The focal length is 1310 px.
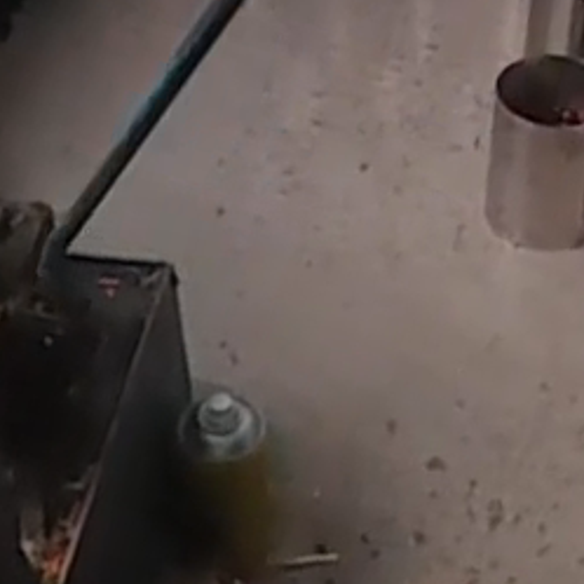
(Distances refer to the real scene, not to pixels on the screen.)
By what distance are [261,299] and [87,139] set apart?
0.345 metres

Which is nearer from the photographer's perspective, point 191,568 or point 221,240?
point 191,568

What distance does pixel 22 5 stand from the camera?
5.570 feet

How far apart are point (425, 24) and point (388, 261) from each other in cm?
43.2

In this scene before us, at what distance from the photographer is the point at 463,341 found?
123.0 centimetres

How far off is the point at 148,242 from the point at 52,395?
18.66 inches

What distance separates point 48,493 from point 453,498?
412 mm

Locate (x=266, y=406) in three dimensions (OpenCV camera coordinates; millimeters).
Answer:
(-22, 103, 1188)

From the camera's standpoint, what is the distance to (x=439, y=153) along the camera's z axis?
1.432 m

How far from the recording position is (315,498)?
1114mm

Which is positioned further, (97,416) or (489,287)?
(489,287)

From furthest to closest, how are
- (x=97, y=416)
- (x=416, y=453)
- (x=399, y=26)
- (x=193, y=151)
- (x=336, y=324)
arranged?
(x=399, y=26), (x=193, y=151), (x=336, y=324), (x=416, y=453), (x=97, y=416)

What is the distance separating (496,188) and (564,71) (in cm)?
13.6

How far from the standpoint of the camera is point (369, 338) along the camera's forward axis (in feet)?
4.060

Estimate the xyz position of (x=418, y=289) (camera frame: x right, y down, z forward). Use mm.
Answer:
(125, -2, 1296)

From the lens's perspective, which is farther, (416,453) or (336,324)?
(336,324)

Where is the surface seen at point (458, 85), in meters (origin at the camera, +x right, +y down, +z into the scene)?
(0.191, -0.238, 1.497)

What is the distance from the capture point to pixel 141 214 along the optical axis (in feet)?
4.315

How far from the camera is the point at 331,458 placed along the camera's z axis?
45.03 inches

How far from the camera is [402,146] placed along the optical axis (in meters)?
1.444

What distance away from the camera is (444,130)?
4.790 ft

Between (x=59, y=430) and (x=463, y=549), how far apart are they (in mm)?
385

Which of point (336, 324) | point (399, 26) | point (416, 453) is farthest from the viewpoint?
point (399, 26)
